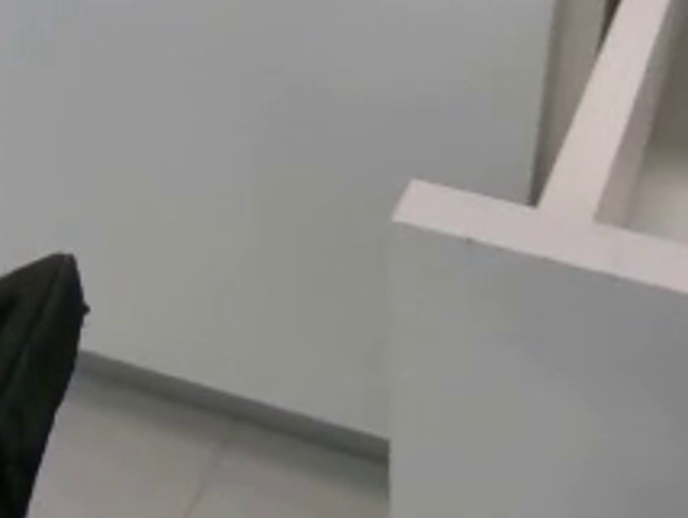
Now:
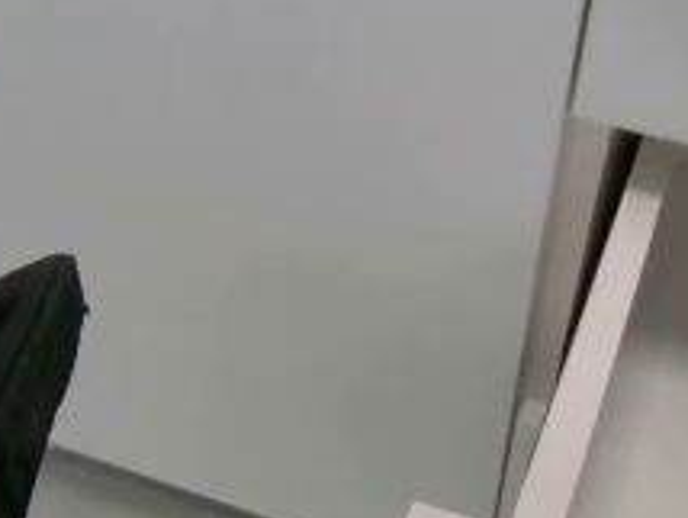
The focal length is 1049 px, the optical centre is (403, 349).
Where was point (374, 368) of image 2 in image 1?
[376, 205]
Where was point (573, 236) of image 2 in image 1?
[587, 13]
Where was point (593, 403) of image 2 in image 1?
[612, 128]
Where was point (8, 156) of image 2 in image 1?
out of view
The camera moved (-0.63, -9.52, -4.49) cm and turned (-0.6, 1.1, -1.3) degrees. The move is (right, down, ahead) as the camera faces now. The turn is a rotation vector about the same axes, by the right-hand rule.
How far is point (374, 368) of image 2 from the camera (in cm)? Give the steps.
Same point in image 1: (376, 205)
Lens distortion: small
Corrected for the turn = (376, 205) rotated by (0.6, -1.1, 1.3) degrees = (359, 193)
Shift in y = 193 - 368 = -175 px
Pixels from centre = 193 - 349 = -156 px
Depth = (focal length × move down - pixels from centre × move ahead) / shift = (1049 × (-9.52) - (-156) × (-4.49)) / (-175) = (-9986.48 - 700.44) / (-175) = -10686.92 / (-175) = 61.1 cm
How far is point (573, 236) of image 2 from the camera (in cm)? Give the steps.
Same point in image 1: (587, 13)
Lens distortion: small
Corrected for the turn = (587, 13) rotated by (0.6, -1.1, 1.3) degrees = (575, 6)
Shift in y = 6 - 236 = -230 px
Pixels from centre = 6 - 349 = -343 px
Depth = (focal length × move down - pixels from centre × move ahead) / shift = (1049 × (-9.52) - (-343) × (-4.49)) / (-230) = (-9986.48 - 1540.07) / (-230) = -11526.55 / (-230) = 50.1 cm
